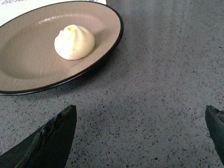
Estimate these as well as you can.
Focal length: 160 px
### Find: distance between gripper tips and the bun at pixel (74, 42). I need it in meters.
About 0.149m

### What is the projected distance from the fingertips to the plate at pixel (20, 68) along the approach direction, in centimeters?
About 12.9cm

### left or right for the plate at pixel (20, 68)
Left

